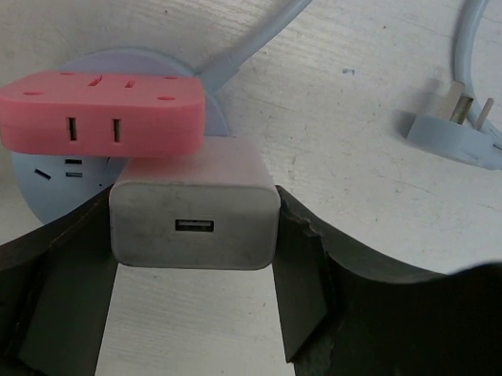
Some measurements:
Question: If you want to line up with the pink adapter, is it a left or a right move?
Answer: Left.

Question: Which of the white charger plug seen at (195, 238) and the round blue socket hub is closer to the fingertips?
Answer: The white charger plug.

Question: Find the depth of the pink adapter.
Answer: 11 centimeters.

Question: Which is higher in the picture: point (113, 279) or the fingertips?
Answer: The fingertips.

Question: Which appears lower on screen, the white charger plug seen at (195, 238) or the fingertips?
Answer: The white charger plug seen at (195, 238).

